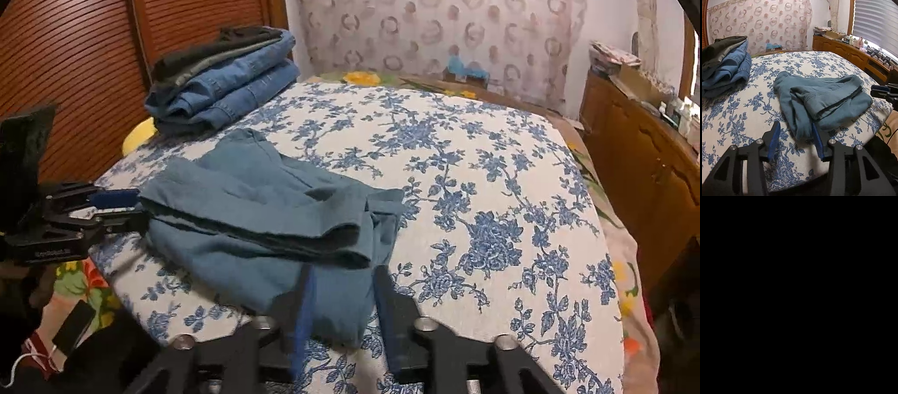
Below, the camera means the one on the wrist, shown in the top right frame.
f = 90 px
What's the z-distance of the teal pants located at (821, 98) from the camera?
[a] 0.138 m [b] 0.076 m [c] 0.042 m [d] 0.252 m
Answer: [a]
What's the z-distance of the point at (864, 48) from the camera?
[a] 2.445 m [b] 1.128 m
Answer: [b]
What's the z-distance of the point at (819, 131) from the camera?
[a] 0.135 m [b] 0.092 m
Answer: [b]
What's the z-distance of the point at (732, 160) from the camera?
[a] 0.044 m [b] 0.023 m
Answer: [a]
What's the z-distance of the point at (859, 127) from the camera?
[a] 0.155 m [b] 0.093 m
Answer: [a]
